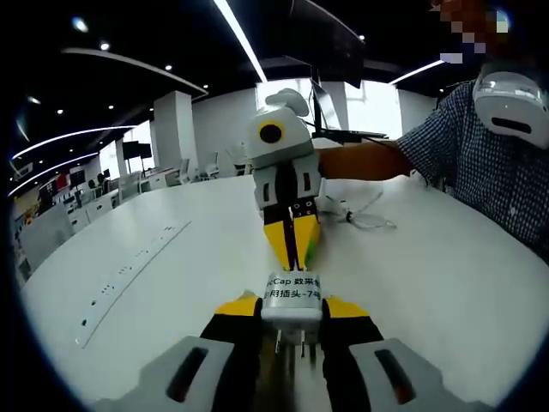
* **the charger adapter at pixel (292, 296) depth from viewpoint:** 9.0 centimetres
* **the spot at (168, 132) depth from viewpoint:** 321.8 centimetres
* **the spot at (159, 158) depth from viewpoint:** 345.1 centimetres
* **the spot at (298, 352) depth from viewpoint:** 9.0 centimetres
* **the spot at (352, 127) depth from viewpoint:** 422.9 centimetres
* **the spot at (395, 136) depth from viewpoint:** 411.3 centimetres
